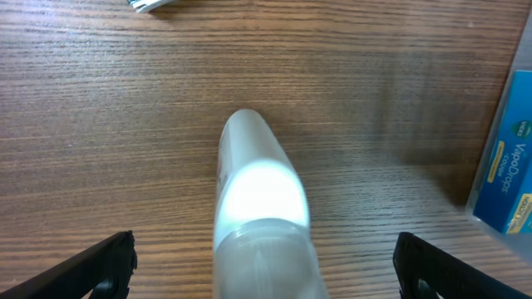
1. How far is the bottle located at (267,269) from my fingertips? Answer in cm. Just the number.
2.9
